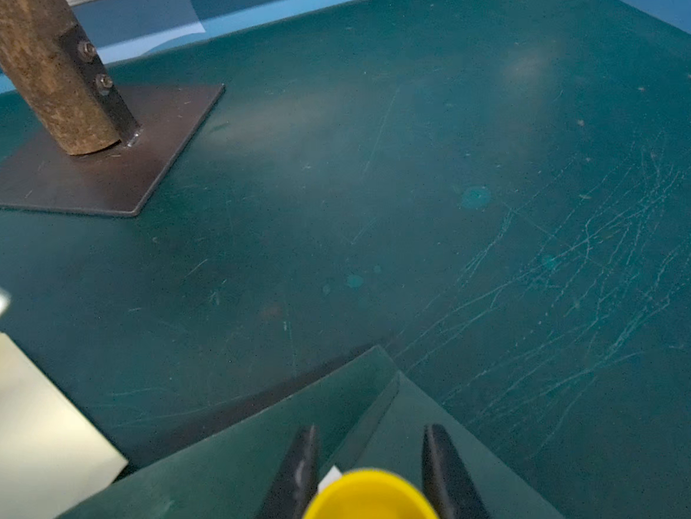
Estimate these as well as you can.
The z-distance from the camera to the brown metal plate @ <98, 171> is 30.7 cm.
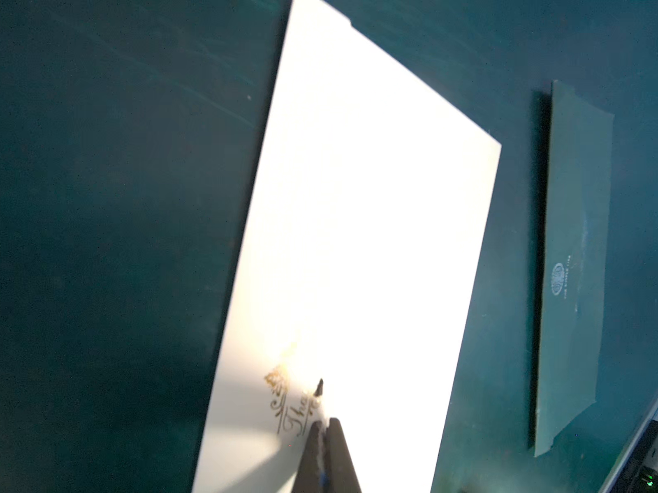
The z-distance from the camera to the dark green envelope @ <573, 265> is 19.1 cm.
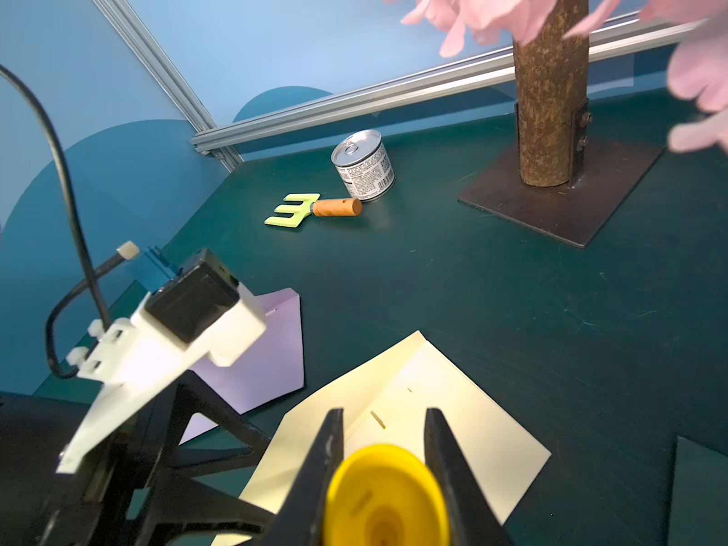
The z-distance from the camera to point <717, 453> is 16.7 cm.
